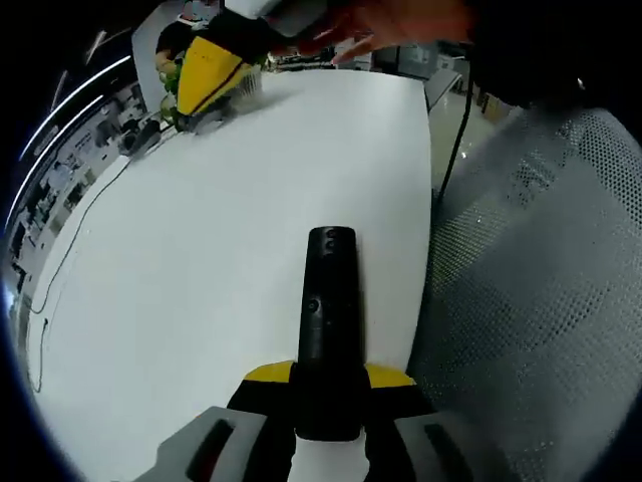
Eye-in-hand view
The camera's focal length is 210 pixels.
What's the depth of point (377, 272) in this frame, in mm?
approximately 159 mm
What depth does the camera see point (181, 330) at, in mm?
approximately 131 mm
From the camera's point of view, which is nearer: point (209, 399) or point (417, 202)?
point (209, 399)
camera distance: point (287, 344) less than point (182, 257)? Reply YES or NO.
YES
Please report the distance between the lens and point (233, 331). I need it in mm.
approximately 134 mm
